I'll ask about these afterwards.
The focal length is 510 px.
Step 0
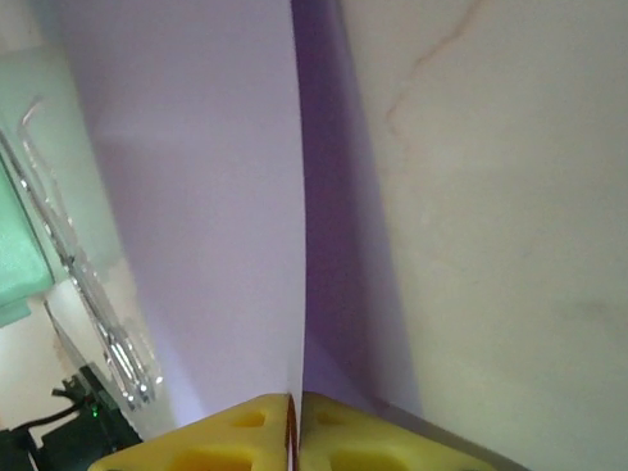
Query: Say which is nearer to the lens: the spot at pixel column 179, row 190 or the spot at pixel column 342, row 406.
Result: spot at pixel column 342, row 406
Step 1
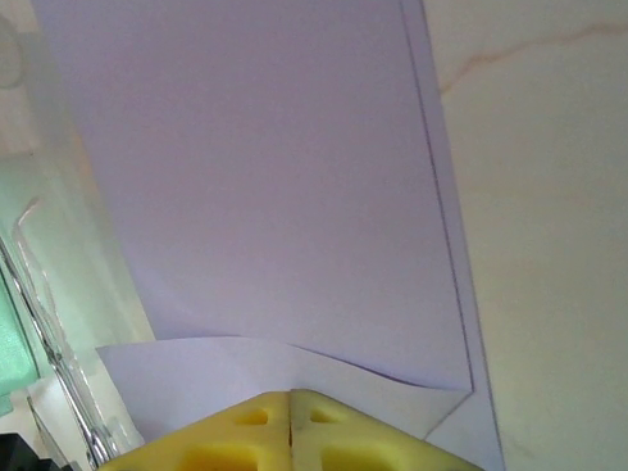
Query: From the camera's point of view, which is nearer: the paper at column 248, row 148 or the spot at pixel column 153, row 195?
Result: paper at column 248, row 148
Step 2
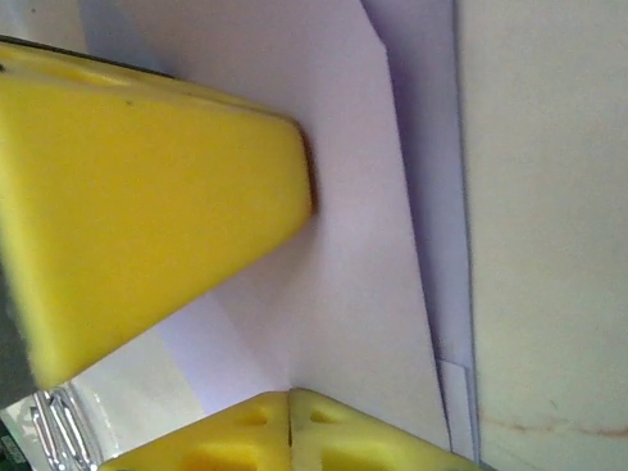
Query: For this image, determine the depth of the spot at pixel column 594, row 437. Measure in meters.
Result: 0.056
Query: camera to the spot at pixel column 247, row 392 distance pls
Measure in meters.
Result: 0.106
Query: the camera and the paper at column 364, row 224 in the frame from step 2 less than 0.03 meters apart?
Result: No
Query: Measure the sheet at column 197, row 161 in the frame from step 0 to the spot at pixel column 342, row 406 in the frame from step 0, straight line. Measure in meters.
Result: 0.057
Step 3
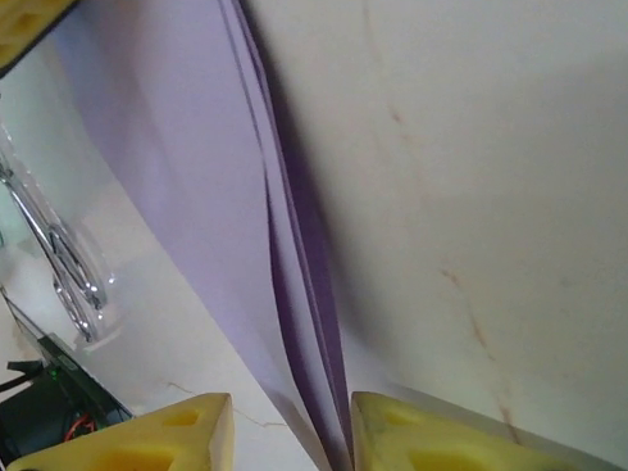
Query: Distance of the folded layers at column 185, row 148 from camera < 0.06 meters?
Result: No
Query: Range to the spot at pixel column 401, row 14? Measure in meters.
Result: 0.062
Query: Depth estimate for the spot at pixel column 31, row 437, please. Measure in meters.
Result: 0.385
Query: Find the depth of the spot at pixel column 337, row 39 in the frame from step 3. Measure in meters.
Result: 0.071
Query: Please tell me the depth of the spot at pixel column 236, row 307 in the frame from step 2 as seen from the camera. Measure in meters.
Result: 0.101
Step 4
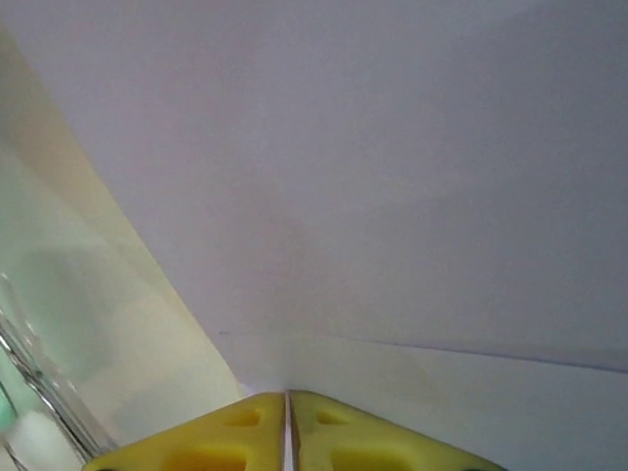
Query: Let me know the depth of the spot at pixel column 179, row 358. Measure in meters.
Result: 0.130
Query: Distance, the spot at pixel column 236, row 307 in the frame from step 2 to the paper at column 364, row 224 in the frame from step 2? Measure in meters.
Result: 0.040
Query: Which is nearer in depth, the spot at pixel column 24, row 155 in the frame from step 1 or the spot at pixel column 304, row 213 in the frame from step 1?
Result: spot at pixel column 304, row 213 in the frame from step 1
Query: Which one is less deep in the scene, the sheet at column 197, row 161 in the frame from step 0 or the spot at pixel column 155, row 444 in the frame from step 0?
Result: spot at pixel column 155, row 444 in the frame from step 0
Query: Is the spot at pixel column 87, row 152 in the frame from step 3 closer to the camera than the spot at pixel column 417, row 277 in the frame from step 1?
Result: No
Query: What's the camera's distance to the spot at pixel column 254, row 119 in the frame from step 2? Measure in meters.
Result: 0.062
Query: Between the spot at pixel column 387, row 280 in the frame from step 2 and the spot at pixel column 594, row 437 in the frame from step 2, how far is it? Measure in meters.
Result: 0.030
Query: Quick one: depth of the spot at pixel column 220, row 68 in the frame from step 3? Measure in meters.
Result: 0.090
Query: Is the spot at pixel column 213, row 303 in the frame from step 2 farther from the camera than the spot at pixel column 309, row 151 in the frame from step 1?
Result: Yes
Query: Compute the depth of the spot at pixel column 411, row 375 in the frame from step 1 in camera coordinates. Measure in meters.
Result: 0.068
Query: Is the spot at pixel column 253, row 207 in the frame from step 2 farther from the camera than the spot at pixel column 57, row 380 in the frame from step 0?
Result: No
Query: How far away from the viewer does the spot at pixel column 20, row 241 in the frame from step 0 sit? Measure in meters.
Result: 0.445
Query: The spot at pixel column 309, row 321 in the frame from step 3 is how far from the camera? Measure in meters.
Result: 0.091
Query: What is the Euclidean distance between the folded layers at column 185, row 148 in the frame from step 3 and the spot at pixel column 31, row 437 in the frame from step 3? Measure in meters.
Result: 0.383
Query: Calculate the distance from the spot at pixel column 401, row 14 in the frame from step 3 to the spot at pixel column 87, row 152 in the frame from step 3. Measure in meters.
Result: 0.139
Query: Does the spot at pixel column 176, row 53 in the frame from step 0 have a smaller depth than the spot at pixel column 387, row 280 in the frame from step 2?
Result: No
